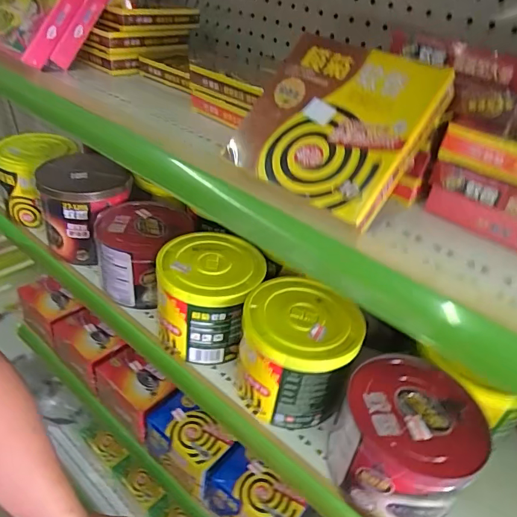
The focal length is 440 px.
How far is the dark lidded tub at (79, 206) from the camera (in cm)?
67.4
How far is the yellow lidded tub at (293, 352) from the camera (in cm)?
51.1
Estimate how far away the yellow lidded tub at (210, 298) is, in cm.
56.7
